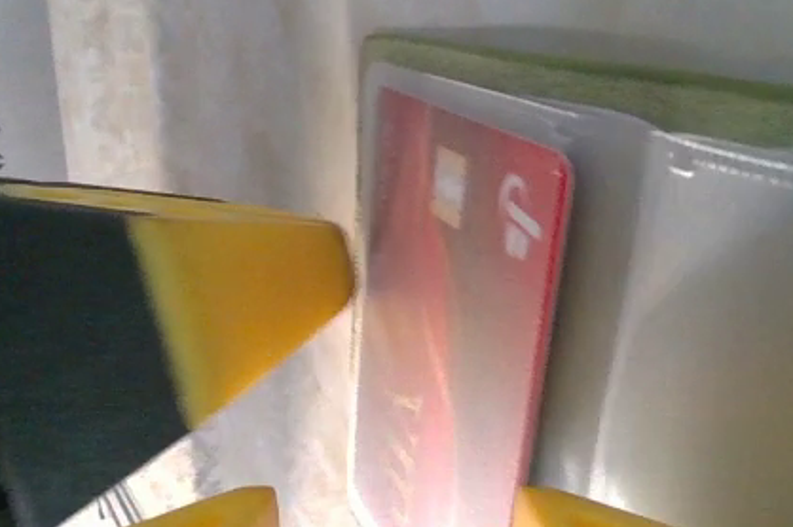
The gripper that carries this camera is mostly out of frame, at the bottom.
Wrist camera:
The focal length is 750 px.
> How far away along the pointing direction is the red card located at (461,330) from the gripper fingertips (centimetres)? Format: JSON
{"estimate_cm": 3.0}
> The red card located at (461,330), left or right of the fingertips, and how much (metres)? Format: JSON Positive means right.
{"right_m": 0.010}
